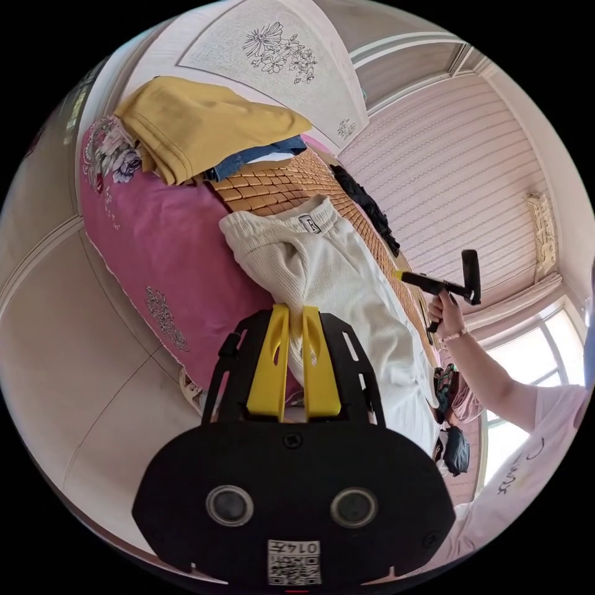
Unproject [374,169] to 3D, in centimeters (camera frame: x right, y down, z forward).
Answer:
(86.4, -158.6, 159.1)

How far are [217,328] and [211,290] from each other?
0.044 meters

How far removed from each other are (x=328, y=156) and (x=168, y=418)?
1.992 m

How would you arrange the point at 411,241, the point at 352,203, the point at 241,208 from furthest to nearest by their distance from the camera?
1. the point at 411,241
2. the point at 352,203
3. the point at 241,208

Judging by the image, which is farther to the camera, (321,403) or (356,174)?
(356,174)

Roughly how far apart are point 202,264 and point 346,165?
7.570ft

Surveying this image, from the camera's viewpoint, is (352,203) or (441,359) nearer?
(352,203)

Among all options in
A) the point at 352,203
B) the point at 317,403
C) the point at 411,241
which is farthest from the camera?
the point at 411,241

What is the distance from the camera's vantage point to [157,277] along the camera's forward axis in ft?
0.571

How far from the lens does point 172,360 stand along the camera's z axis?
20.90 inches

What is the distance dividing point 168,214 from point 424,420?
3.286 feet

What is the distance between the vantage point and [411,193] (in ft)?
5.185

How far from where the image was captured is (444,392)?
849 mm

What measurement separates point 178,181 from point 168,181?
1.2 centimetres

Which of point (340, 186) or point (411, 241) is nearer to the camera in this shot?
point (340, 186)

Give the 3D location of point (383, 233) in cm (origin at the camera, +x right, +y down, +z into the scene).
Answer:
(61.9, -52.9, 116.6)

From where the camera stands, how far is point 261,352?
8.3cm

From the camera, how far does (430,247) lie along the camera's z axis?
184.5cm

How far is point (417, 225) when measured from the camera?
5.816ft

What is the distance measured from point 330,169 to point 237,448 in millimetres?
1332

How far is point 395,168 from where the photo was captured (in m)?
1.487

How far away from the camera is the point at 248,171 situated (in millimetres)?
282

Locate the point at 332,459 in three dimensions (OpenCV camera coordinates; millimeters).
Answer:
(10, 48, 40)
